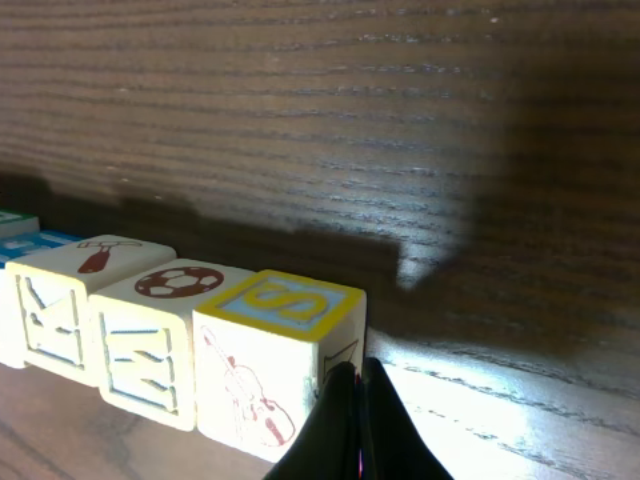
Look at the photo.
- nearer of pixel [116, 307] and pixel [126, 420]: pixel [116, 307]
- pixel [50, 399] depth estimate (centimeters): 18.2
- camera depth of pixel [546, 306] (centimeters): 8.9
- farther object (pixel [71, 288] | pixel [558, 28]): pixel [71, 288]
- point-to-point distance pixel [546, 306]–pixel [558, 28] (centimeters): 5.5
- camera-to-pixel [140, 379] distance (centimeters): 9.9
